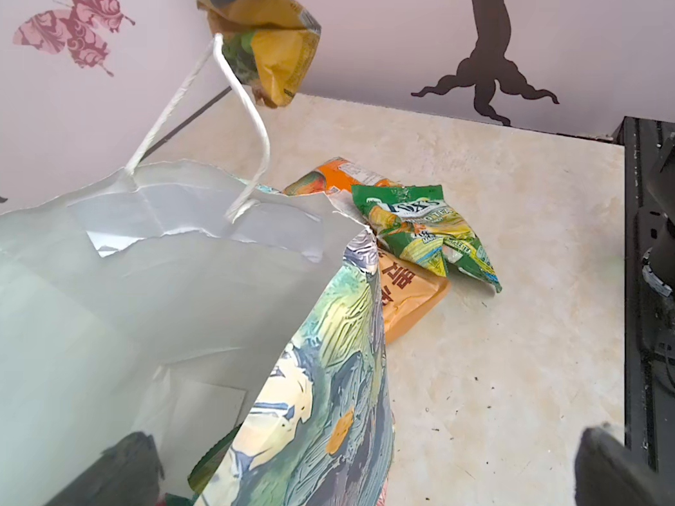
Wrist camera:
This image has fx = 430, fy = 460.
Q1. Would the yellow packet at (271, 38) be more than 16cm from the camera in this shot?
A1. yes

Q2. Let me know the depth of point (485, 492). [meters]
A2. roughly 0.342m

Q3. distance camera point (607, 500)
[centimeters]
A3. roughly 8.4cm

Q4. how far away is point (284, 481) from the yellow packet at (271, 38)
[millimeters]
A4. roughly 312mm

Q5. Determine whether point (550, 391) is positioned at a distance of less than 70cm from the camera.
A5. yes

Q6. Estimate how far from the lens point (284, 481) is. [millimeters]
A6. roughly 156mm

